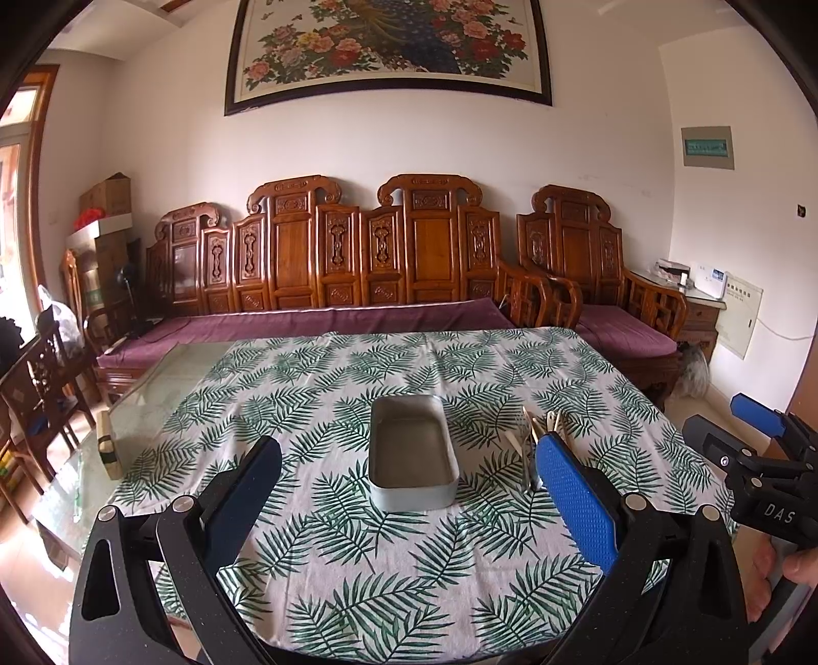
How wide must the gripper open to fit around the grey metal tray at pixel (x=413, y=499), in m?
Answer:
0.14
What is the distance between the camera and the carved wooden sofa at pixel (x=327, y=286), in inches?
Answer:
59
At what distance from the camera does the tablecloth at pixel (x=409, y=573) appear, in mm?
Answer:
303
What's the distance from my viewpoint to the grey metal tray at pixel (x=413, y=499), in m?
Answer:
0.38
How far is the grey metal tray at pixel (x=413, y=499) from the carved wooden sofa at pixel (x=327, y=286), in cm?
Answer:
130
